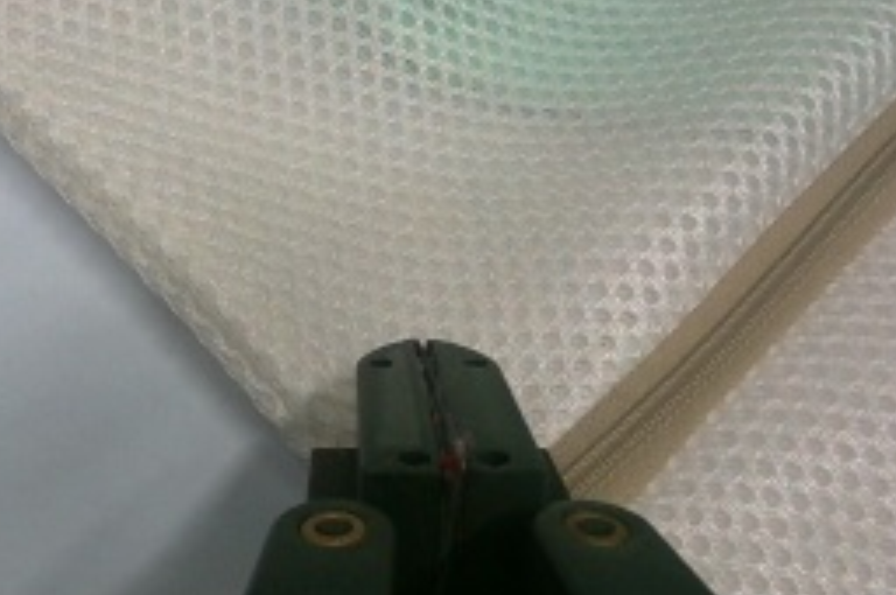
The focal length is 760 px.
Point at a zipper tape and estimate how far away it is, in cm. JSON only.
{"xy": [817, 229], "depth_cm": 13.8}
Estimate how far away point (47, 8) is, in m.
0.127
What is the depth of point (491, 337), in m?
0.109
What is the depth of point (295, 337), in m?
0.105
